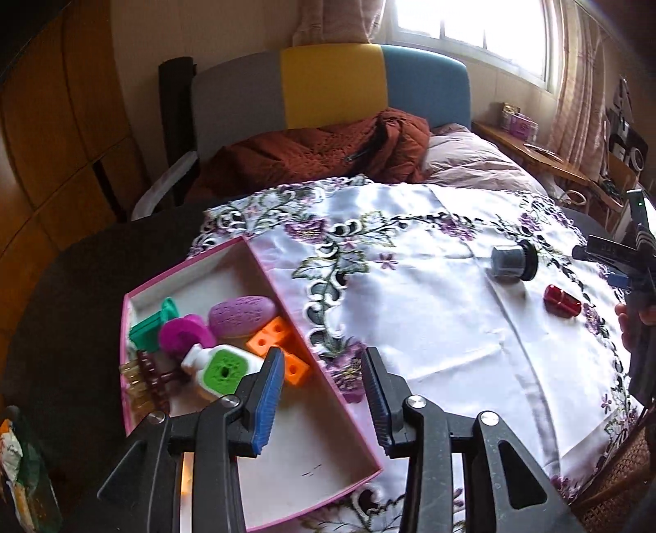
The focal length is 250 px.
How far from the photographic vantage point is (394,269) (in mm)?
292

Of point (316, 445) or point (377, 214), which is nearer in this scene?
point (316, 445)

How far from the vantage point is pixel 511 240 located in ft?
1.096

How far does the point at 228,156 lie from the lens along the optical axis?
688 millimetres

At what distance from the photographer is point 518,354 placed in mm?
204

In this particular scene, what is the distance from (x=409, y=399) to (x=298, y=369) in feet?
0.424

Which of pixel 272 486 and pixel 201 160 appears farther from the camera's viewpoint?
pixel 201 160

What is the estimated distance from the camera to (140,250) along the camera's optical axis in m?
0.378

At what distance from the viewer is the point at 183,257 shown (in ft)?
1.134

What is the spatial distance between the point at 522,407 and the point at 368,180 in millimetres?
485

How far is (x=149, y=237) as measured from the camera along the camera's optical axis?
0.403 metres

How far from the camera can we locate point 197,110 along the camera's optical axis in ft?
2.371

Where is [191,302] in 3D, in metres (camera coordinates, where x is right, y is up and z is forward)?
(-0.160, -0.020, 0.279)

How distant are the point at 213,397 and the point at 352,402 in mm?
115

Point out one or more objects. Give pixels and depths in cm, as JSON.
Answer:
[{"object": "orange block", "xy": [277, 339], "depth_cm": 21.5}, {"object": "green-topped bottle", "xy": [224, 369], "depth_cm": 17.7}, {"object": "pink box", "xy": [321, 430], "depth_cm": 17.9}]

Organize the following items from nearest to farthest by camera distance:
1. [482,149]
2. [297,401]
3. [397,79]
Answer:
[297,401], [482,149], [397,79]

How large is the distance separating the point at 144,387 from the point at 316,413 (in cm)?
14.7

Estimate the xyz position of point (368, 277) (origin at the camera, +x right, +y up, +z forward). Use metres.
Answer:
(0.053, 0.010, 0.284)
